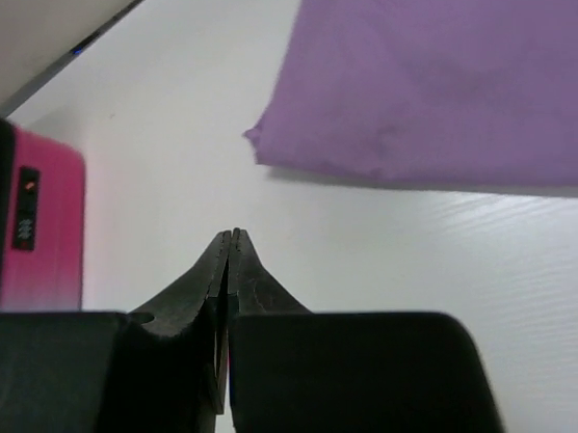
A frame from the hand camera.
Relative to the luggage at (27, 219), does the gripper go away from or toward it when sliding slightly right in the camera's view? Away from.
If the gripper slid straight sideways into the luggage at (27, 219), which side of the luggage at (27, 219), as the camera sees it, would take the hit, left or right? Right.
